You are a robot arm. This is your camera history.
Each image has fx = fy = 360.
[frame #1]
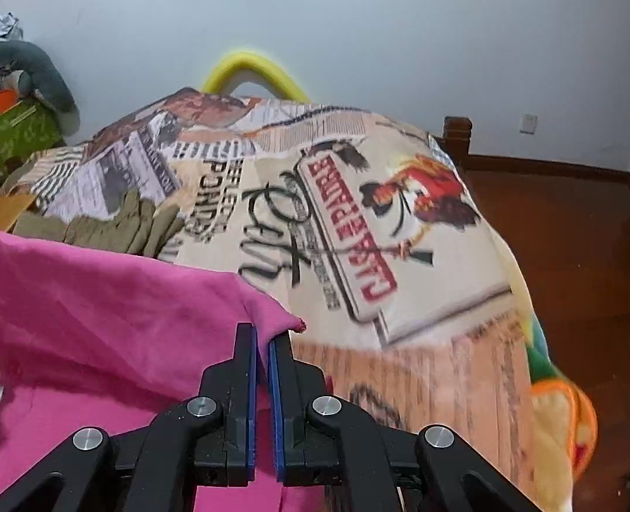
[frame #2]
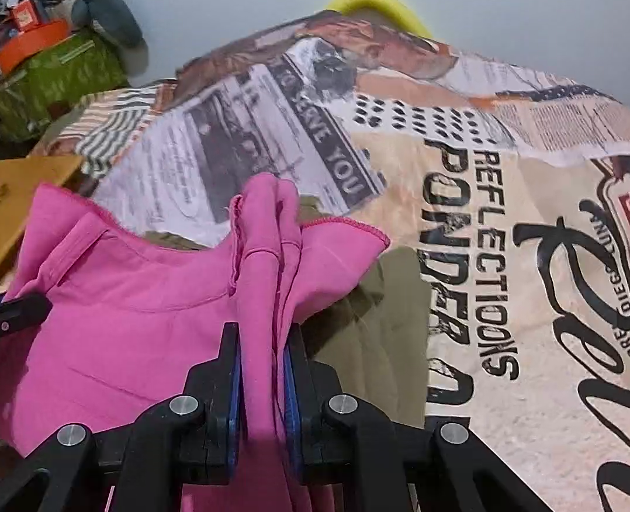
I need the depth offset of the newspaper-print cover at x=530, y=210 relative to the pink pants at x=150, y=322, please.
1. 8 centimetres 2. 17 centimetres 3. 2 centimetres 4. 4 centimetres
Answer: 1
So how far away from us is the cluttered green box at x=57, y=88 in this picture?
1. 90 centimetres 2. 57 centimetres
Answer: 1
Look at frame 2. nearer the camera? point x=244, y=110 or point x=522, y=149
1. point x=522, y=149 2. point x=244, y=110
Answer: 1
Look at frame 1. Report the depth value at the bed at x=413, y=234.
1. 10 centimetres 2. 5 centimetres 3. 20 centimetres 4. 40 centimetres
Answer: 4
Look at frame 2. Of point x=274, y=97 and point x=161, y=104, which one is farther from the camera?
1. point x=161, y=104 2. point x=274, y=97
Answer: 1
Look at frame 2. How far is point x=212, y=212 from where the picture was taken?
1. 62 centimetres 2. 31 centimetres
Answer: 2
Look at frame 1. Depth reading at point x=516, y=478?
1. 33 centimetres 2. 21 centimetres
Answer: 2
